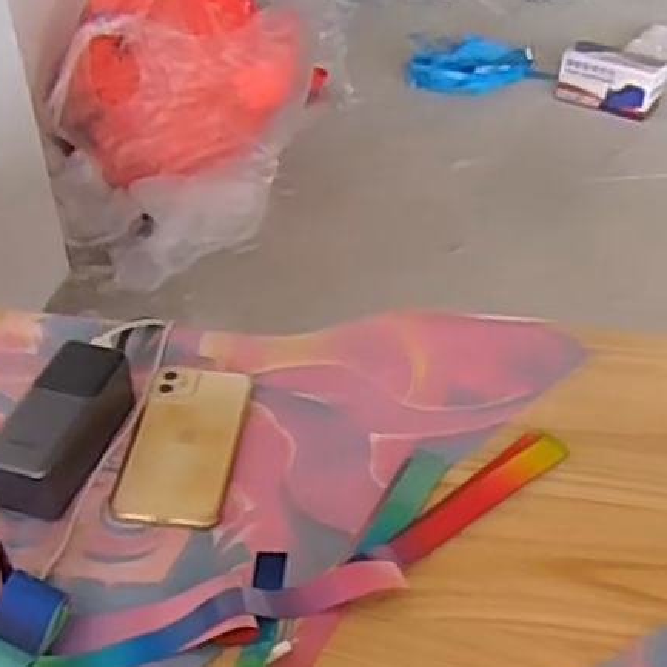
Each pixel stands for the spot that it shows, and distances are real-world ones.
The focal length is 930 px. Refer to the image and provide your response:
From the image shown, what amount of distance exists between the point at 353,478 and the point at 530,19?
80.66 inches

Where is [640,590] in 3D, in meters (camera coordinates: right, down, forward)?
(0.186, 0.158, 0.569)

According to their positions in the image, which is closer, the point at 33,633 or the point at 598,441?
the point at 33,633

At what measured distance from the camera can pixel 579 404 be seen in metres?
0.691

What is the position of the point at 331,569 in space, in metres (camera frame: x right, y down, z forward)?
(-0.001, 0.145, 0.559)

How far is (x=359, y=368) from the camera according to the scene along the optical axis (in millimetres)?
725

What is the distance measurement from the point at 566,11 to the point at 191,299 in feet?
4.416

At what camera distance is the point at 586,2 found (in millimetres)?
2531

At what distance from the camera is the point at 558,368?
2.381 feet

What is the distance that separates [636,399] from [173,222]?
1.193 metres

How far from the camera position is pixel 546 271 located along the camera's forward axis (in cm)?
175.3

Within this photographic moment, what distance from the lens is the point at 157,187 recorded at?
1.739 m

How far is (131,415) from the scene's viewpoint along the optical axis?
2.174 ft

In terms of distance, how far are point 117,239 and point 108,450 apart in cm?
112.3

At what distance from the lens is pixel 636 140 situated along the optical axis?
1.995m

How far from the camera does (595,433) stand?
0.669m

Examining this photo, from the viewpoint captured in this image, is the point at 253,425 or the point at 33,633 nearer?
the point at 33,633

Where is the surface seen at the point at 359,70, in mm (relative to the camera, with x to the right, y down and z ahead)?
(47, -571, 2247)

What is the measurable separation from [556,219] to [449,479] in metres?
1.284

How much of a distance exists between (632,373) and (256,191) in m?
1.202
